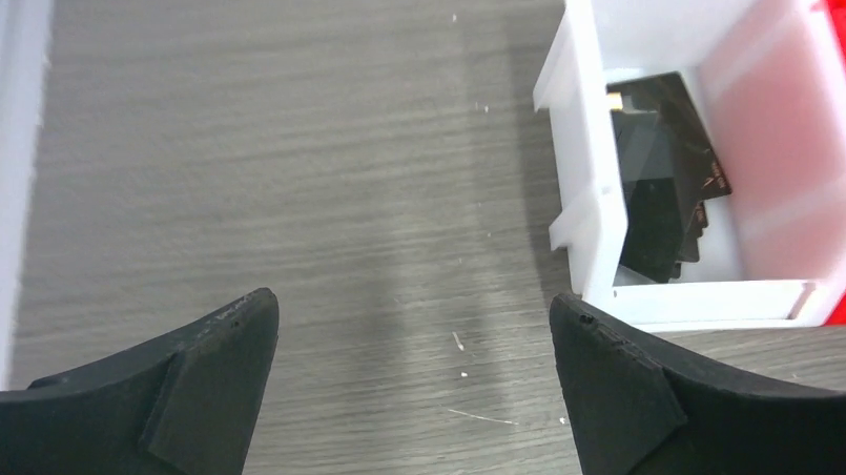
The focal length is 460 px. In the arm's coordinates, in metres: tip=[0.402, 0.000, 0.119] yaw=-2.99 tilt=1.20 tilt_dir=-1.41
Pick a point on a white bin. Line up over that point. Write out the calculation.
White bin: pixel (746, 42)
Where the gripper would land: (417, 338)
Gap right in the picture ≈ 0.179 m
Gap up in the picture ≈ 0.152 m
Picture right, in the arm's axes = (cos(yaw), sin(yaw)) = (cos(-2.99), sin(-2.99)) = (-0.989, -0.151)
Picture up, in the arm's axes = (-sin(yaw), cos(yaw)) = (0.151, -0.989)
Move = gap right × picture right + gap up × picture up = 0.179 × (-0.989, -0.151) + 0.152 × (0.151, -0.989) = (-0.154, -0.177) m
Goal = tip + move = (0.402, 0.000) + (-0.154, -0.177) = (0.248, -0.177) m
Length of the move = √((-0.154)² + (-0.177)²) = 0.235 m
Lined up before moving (within 0.02 m)? 0.235 ≥ 0.02, so no
